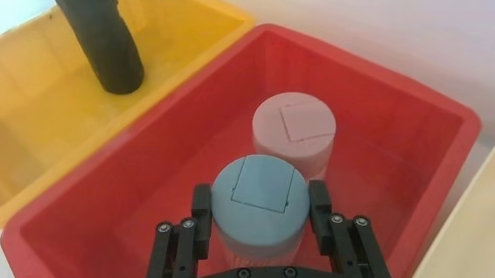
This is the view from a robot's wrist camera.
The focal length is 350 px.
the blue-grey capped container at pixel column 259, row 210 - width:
5 cm
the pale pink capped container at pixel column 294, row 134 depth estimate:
20 cm
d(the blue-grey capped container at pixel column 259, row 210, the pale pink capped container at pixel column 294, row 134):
6 cm
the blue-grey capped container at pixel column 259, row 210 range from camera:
16 cm
